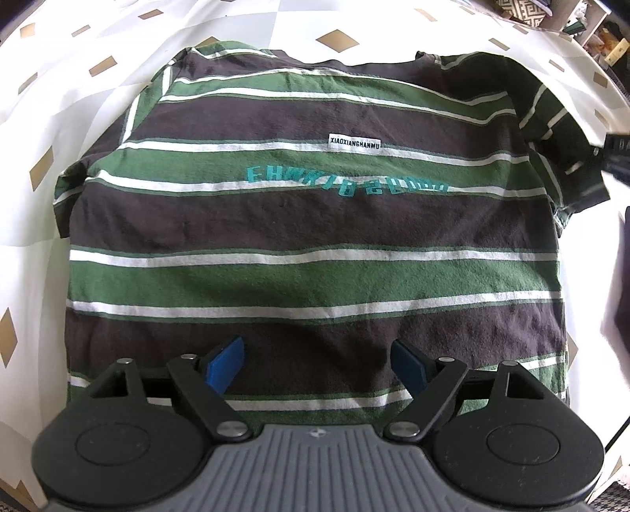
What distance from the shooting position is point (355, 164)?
188 millimetres

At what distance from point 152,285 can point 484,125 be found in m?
0.29

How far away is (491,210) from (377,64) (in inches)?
6.60

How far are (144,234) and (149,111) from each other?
0.11 metres

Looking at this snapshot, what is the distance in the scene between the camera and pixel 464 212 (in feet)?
0.59

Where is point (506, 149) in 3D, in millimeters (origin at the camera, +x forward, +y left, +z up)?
(193, -159, 104)

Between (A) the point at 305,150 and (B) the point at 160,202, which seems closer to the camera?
(B) the point at 160,202

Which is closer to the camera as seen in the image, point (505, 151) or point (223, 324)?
point (223, 324)

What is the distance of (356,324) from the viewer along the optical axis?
0.15m

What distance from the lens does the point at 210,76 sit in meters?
0.20

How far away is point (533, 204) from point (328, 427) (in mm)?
218

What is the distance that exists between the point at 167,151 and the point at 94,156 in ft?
0.21

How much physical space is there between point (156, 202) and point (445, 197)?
19.0cm

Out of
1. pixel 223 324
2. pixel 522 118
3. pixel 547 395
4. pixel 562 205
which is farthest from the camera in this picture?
pixel 522 118

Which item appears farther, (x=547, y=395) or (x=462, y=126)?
(x=462, y=126)

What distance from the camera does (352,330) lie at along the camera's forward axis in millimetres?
153

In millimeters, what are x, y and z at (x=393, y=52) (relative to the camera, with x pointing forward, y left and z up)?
(287, -98, 281)

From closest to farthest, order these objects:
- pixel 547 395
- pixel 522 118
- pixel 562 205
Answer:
pixel 547 395 → pixel 562 205 → pixel 522 118

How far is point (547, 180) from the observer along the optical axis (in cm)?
17.8

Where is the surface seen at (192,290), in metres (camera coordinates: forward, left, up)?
(0.155, 0.070, -0.009)

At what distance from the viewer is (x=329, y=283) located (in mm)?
160

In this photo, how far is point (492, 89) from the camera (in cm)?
20.9

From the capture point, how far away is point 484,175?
0.19 m
